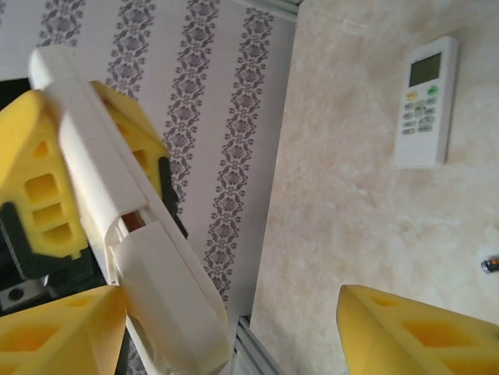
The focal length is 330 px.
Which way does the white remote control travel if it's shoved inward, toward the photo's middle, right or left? Left.
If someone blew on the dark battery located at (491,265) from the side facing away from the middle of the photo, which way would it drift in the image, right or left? Left.
